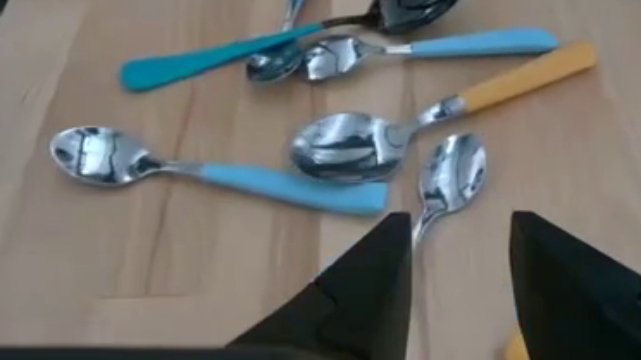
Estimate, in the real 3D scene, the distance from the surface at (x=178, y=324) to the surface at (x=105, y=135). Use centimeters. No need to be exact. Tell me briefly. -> It comes to 10 cm.
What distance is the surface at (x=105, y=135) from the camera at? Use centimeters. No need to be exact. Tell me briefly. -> Looks like 28 cm.
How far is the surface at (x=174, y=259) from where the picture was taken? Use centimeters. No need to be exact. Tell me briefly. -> It's roughly 26 cm from the lens.
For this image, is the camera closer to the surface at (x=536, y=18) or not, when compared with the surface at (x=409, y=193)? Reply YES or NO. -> NO
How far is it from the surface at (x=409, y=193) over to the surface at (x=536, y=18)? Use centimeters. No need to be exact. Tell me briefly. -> Estimated: 15 cm.
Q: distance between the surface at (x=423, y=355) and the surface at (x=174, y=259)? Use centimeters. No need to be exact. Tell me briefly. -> I'd say 11 cm.
